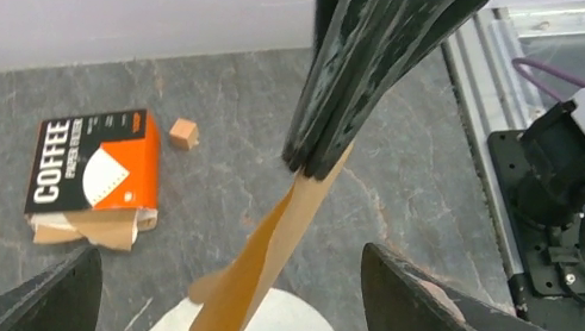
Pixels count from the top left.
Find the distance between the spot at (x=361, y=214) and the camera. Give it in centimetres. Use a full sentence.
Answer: The camera is separated from the spot at (x=361, y=214) by 58.5 centimetres.
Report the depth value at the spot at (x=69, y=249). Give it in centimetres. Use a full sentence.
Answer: The spot at (x=69, y=249) is at a depth of 55.7 centimetres.
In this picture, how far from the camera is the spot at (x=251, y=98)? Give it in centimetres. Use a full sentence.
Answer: The camera sees the spot at (x=251, y=98) at a depth of 67.5 centimetres.
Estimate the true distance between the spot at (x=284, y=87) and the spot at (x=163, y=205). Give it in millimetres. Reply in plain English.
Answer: Straight-line distance, the spot at (x=284, y=87) to the spot at (x=163, y=205): 224 millimetres.
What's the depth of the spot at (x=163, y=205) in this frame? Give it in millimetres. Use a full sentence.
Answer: The range from the camera to the spot at (x=163, y=205) is 589 millimetres.
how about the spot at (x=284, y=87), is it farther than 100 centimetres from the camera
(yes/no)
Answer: No
